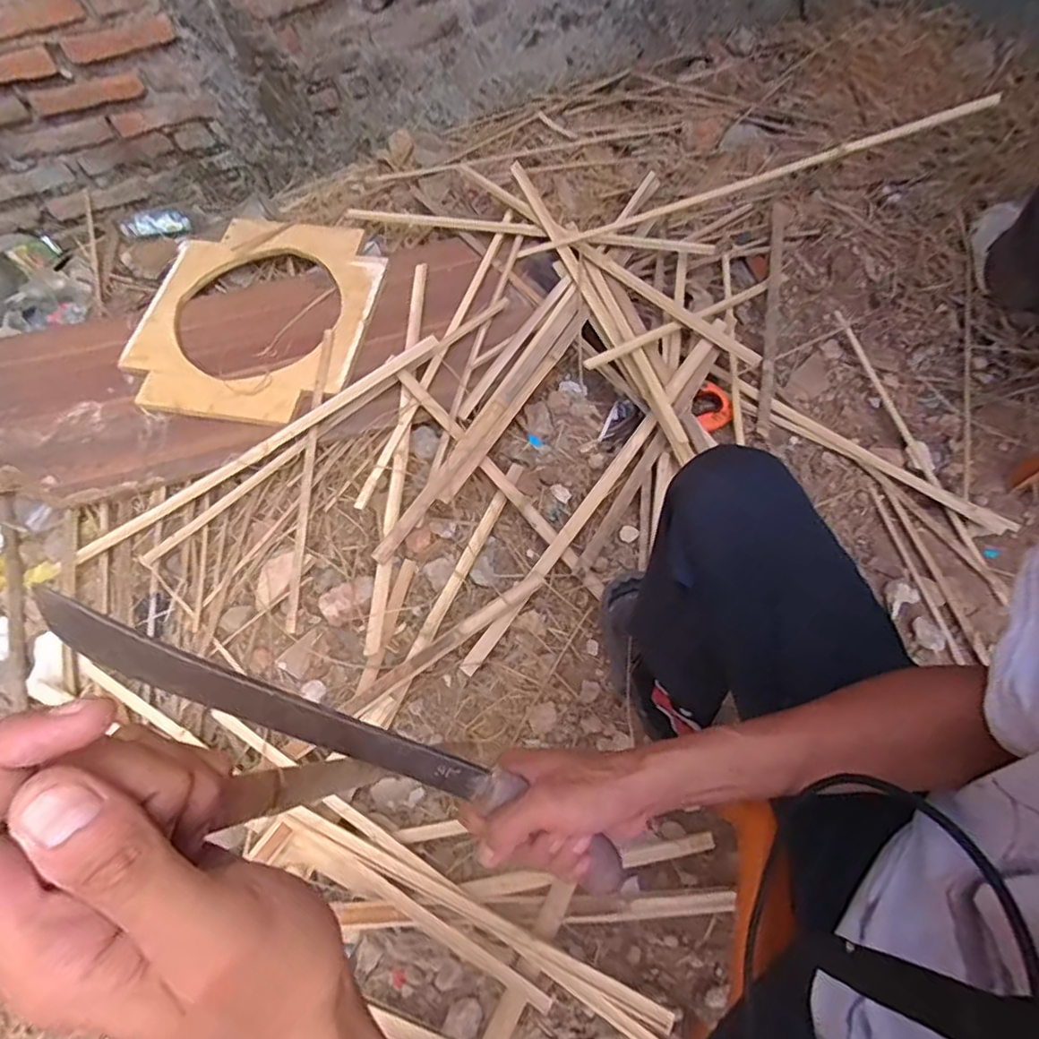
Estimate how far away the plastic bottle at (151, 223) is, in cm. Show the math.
Edges: (119, 225), (191, 221)
Physical size ≈ 16.6 cm
Apparent size = √((191 - 119)² + (225 - 221)²) = 72 px
Focal length ≈ 600 px
Depth = focal length · physical size / apparent size = 600 · 16.6 / 72 = 138.3 cm
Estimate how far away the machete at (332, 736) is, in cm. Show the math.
Edges: (36, 596), (624, 865)
Physical size ≈ 40.9 cm
Apparent size = √((624 - 36)² + (865 - 596)²) = 647 px
Depth = focal length · physical size / apparent size = 600 · 40.9 / 647 = 37.9 cm
